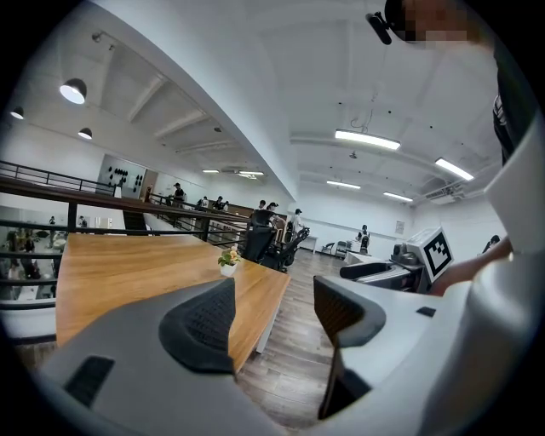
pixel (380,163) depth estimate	3.03 m.
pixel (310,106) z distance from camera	2.13 m.
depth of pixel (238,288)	0.53 m.
